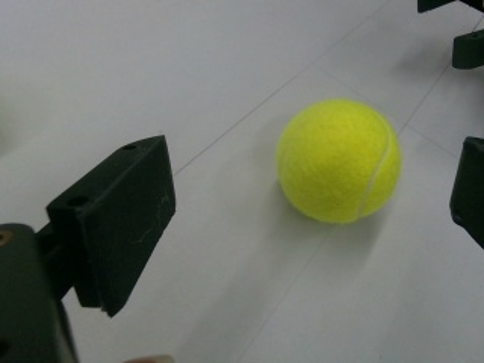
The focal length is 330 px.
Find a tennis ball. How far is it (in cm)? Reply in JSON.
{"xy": [338, 150], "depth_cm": 15.1}
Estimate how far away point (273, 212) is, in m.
0.194
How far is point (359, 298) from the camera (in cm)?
17.8
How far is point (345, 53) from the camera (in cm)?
29.6
